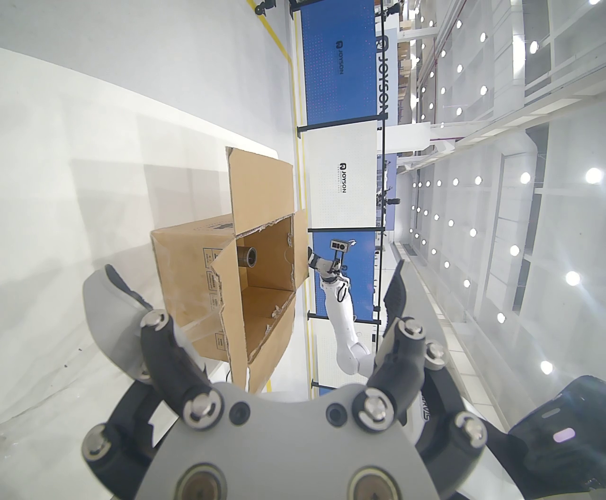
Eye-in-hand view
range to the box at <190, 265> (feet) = 1.2
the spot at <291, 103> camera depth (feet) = 9.6
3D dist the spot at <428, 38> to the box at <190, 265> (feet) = 25.8
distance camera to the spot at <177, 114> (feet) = 1.3
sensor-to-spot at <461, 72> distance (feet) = 15.6
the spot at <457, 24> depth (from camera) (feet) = 15.3
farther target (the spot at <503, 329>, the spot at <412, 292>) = spot at <503, 329>
